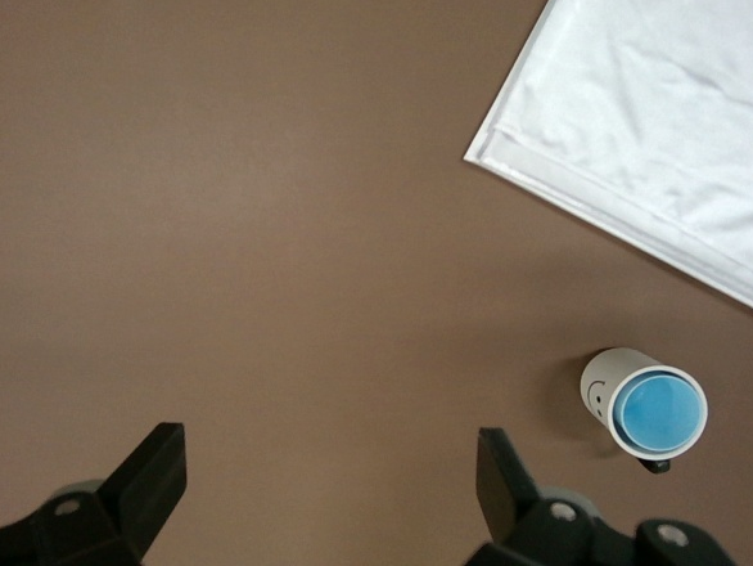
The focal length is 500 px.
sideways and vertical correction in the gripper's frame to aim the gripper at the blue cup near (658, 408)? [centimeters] 29.6 cm right / 10.7 cm down
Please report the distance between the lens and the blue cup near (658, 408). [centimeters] 48.1 cm
